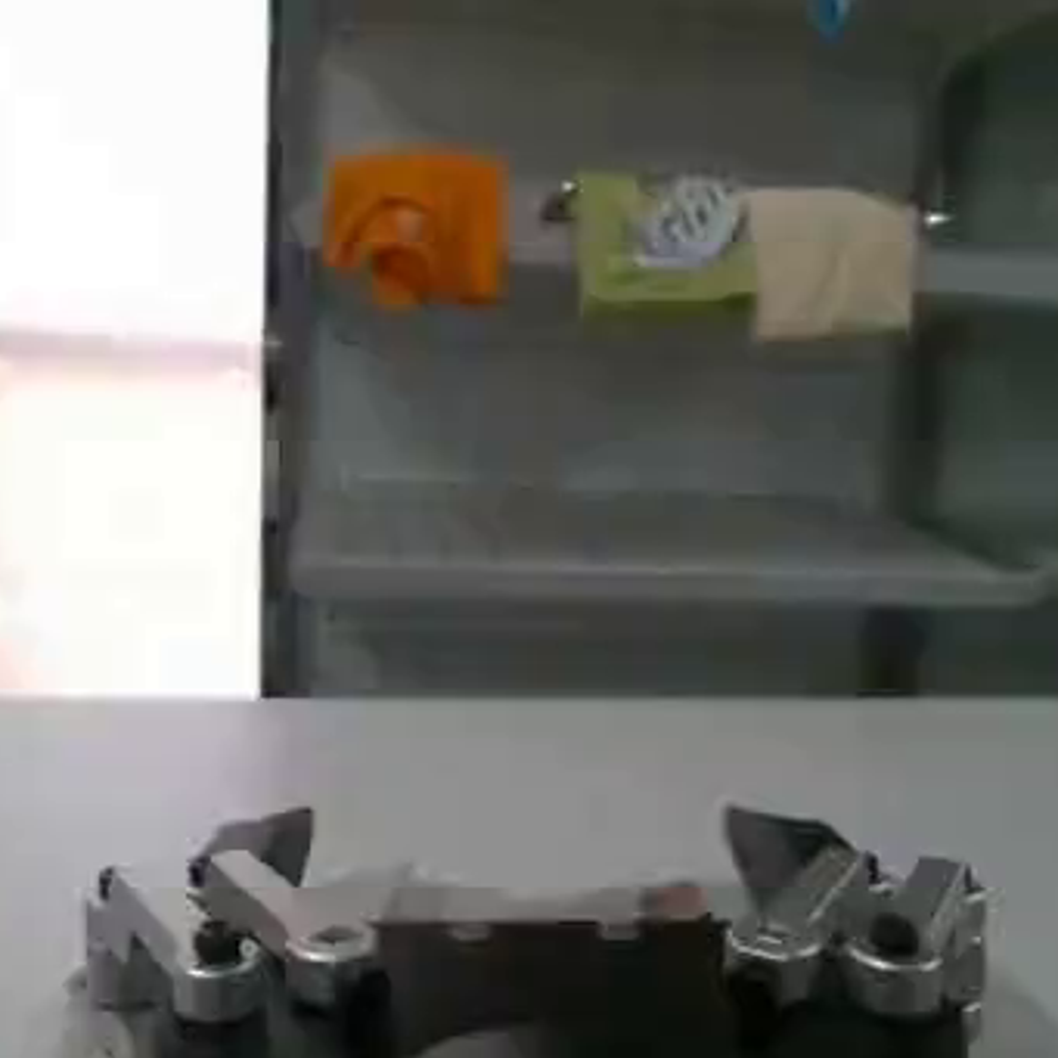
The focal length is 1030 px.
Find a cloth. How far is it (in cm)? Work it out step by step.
Location: (414, 231)
Opposite edges: (327, 228), (504, 228)
Apparent size = 504 - 327 = 177 px
Physical size ≈ 18.0 cm
Distance = focal length * physical size / apparent size = 1030 * 18.0 / 177 = 104.7 cm
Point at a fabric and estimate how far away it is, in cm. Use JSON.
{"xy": [622, 283], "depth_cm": 107.3}
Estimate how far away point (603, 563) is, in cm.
116.8
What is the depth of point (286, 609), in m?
1.04
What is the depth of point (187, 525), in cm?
168.3
